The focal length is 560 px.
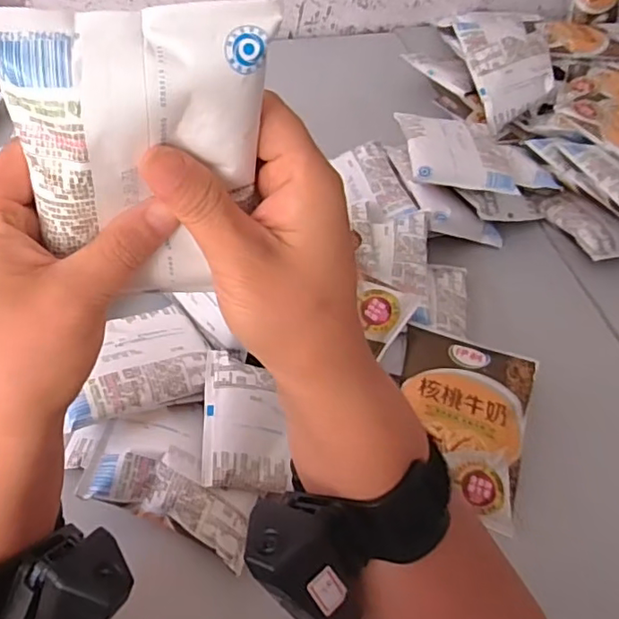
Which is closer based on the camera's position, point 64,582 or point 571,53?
point 64,582

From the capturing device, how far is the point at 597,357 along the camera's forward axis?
59.3 cm

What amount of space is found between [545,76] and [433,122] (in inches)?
6.14

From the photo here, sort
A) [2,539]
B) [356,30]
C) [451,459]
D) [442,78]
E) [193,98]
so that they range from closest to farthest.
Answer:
1. [193,98]
2. [2,539]
3. [451,459]
4. [442,78]
5. [356,30]

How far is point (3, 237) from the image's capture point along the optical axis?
19.3cm

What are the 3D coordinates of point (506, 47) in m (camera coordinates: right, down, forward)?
(0.210, -0.292, 0.656)

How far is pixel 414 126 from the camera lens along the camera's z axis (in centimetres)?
61.3

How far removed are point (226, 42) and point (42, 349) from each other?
0.126 metres

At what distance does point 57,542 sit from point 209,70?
0.216 metres

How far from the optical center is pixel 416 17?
886 mm

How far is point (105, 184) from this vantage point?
0.195 metres

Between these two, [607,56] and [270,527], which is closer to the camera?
[270,527]

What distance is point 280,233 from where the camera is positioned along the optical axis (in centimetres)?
21.3

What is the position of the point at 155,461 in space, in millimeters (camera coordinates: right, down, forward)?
(-109, 105, 383)

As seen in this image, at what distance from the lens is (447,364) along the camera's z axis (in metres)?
0.480

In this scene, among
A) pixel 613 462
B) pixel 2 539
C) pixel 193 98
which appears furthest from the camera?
pixel 613 462

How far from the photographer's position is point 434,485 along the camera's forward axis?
0.276 meters

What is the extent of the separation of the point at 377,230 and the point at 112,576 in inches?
15.02

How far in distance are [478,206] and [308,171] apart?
0.405 m

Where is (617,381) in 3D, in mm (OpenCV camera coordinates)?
(268, 61, 577)

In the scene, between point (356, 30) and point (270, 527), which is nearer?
point (270, 527)

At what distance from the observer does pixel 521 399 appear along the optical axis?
1.555ft

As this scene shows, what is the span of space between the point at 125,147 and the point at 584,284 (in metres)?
0.519
